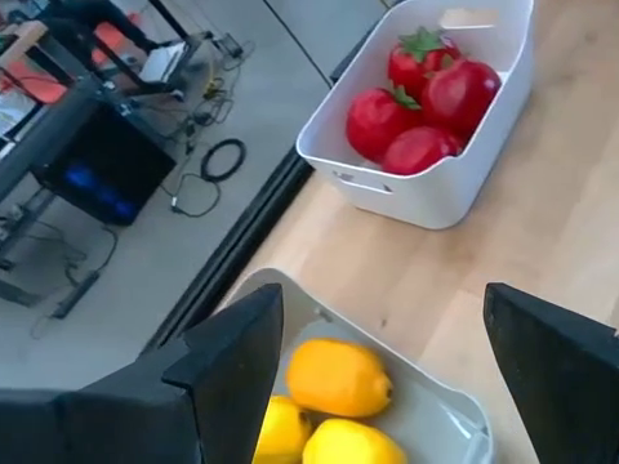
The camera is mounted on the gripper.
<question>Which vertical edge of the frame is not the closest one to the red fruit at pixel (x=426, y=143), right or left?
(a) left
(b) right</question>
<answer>(a) left</answer>
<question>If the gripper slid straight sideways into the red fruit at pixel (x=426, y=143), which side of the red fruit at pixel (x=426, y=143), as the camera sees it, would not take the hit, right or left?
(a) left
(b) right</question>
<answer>(b) right</answer>
